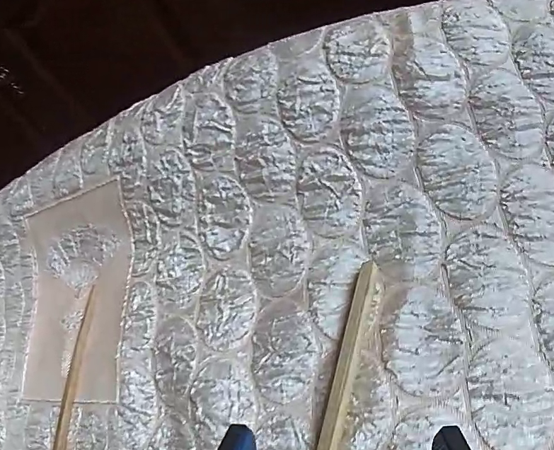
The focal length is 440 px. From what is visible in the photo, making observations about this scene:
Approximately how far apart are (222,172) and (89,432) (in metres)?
0.15

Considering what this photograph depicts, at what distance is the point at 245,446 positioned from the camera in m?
0.10

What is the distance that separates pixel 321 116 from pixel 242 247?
0.238ft

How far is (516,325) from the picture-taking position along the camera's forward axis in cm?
13.4

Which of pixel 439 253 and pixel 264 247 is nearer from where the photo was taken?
pixel 439 253

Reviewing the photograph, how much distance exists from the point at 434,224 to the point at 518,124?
2.32 inches

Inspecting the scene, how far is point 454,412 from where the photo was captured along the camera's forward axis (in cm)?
12.6

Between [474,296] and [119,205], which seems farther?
[119,205]

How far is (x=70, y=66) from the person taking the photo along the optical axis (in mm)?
776

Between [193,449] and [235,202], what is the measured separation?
0.12m

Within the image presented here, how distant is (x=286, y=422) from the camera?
15.1 cm

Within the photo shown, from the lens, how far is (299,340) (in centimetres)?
16.8

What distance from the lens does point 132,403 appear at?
188 mm

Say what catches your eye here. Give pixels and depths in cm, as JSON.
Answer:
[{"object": "paler chopstick", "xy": [333, 431], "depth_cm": 13.8}]

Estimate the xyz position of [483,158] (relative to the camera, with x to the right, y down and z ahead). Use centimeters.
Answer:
(8.4, -3.1, 16.6)

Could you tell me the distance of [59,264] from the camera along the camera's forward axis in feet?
0.88

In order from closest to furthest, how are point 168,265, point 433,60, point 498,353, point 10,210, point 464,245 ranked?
point 498,353, point 464,245, point 433,60, point 168,265, point 10,210

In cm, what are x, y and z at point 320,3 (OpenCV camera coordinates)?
(6.1, -40.1, 70.2)
